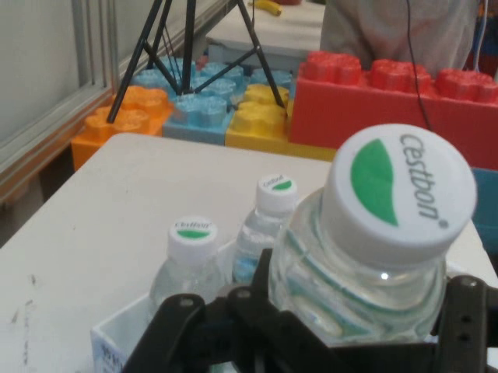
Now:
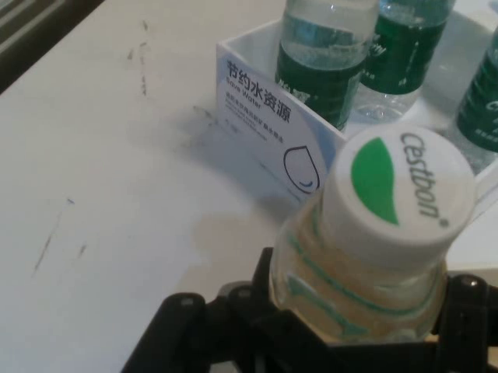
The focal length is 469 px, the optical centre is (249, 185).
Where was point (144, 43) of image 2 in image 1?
[30, 301]
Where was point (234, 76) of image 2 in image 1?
[108, 358]
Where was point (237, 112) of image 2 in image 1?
out of view
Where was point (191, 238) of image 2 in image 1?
out of view
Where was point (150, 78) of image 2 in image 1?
[33, 342]
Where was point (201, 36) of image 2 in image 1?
[89, 284]
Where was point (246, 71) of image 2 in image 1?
[118, 356]
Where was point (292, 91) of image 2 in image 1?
out of view
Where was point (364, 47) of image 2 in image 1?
hidden
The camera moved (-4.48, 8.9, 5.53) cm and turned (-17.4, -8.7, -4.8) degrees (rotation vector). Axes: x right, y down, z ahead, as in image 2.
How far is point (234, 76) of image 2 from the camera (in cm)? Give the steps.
Same point in image 1: (108, 358)
Lens distortion: small
Without the rotation = (108, 358) rotated by (17.4, 8.7, 4.8) degrees = (182, 197)
Disparity in y = 197 - 76 = 121 px
Pixels from centre = 197 - 185 = 12 px
Depth = (focal length * move down - pixels from centre * move ahead) / disparity = (469 * 8.9 - 12 * 5.53) / 121 = (4174.1 - 66.36) / 121 = 4107.74 / 121 = 33.9 cm
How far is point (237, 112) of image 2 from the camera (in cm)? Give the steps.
Same point in image 1: out of view, so can't triangulate
Estimated depth ≈ 36.5 cm
